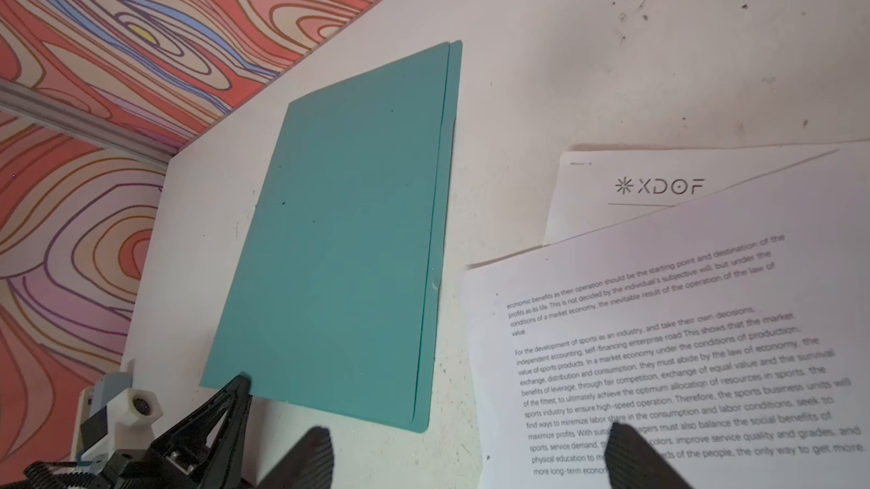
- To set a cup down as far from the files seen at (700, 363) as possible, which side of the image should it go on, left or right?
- Left.
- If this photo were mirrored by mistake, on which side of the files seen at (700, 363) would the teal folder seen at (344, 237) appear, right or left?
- Right.
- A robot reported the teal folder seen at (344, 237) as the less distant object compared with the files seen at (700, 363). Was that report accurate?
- No.
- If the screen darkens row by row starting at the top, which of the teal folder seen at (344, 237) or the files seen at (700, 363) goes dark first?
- The teal folder.
